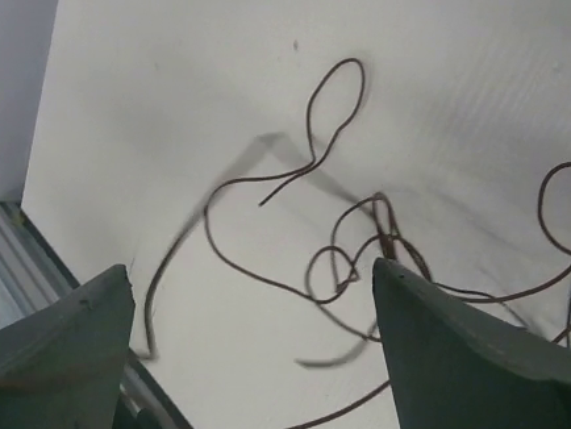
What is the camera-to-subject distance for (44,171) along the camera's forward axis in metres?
0.501

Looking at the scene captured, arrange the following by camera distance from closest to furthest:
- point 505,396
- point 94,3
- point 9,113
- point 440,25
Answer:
1. point 505,396
2. point 440,25
3. point 94,3
4. point 9,113

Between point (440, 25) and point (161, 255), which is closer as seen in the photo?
point (440, 25)

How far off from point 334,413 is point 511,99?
0.185m

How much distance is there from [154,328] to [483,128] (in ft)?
0.916

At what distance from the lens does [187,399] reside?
37.0 centimetres

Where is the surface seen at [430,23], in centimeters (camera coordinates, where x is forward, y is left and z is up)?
(23.7, -6.6, 8.8)

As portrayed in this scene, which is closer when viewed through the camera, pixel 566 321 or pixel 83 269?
pixel 566 321

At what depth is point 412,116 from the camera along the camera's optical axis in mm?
246

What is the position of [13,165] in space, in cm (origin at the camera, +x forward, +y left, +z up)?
(59.0, 32.3, 5.9)

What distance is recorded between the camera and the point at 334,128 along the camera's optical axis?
27.4 cm

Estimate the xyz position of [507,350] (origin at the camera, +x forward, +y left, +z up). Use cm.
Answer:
(8.4, -3.5, -2.2)

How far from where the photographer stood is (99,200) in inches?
17.06

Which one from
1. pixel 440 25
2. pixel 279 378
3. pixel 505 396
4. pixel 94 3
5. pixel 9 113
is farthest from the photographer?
pixel 9 113

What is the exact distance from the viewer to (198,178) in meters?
0.348

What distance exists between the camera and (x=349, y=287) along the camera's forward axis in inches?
10.84

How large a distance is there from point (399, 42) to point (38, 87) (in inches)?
18.08

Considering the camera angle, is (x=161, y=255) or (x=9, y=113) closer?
(x=161, y=255)

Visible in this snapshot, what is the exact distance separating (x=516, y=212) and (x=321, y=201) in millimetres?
100

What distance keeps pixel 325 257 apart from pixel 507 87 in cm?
12.3

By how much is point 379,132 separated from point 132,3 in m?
0.240

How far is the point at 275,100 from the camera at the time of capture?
0.299 meters

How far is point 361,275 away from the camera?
0.886 feet
